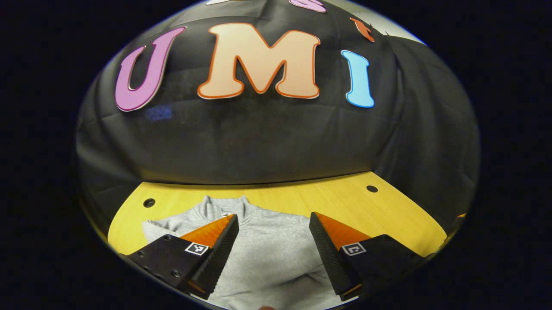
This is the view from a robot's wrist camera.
If I'm looking through this camera, how far away is the point at <368, 225>? Approximately 11.8 in.
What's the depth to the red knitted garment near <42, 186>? I can't answer that: there isn't a red knitted garment in the photo.
Point to a grey garment, then give the depth in inches. <267, 254>, 8.5 in
